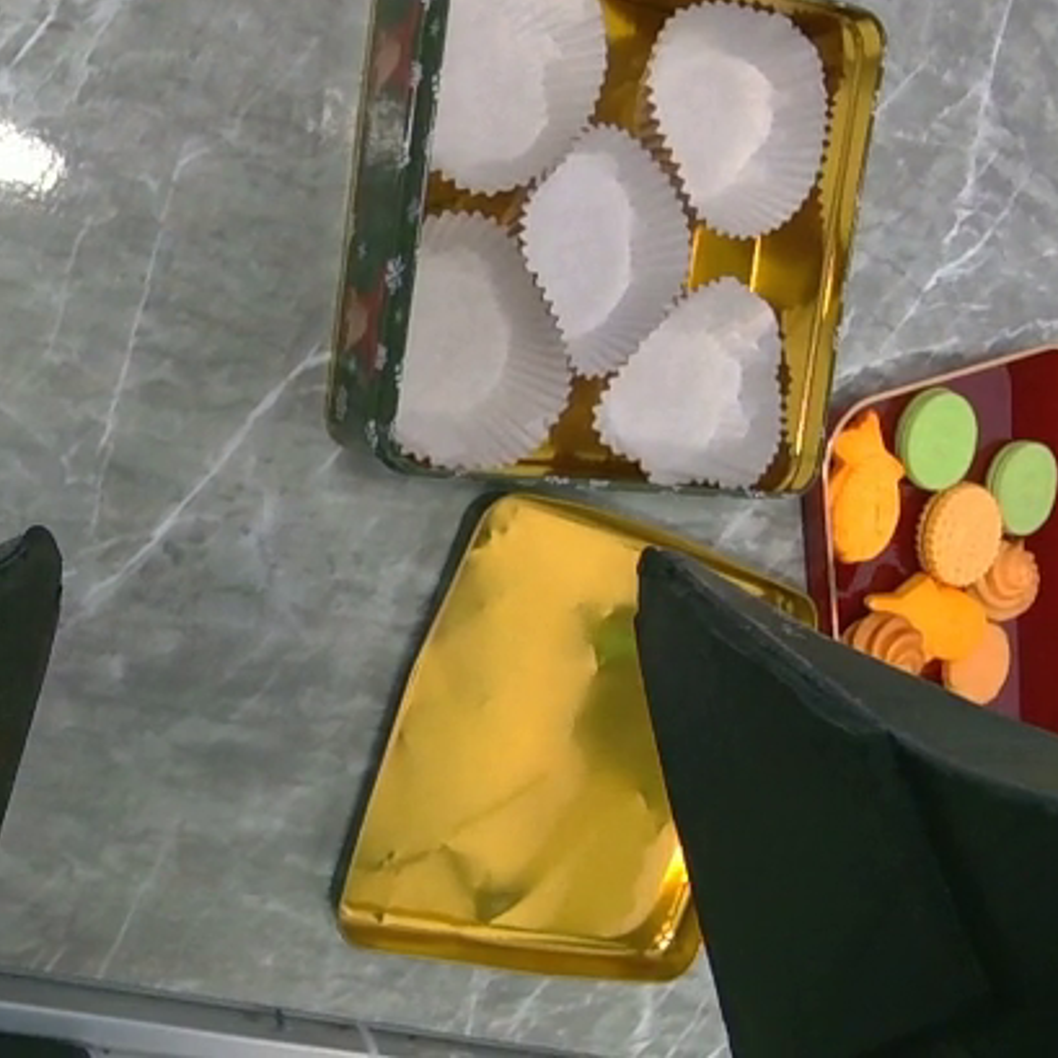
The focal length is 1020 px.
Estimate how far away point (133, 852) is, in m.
0.335
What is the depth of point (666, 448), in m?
0.357
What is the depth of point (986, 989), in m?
0.064
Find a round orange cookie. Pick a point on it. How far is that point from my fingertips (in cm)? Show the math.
Where the fingertips would meet: pixel (343, 564), depth ≈ 14.9 cm
Round orange cookie: pixel (960, 529), depth ≈ 45.3 cm
Ahead = object depth - fingertip depth = 45.3 - 14.9 = 30.4 cm
Right of the fingertips ≈ 26.6 cm
Down from the fingertips ≈ 2.1 cm
Total distance = √(ahead² + right² + down²) = √(30.4² + 26.6² + 2.1²) = 40.4 cm
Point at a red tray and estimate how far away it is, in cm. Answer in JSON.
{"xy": [1028, 397], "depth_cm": 47.1}
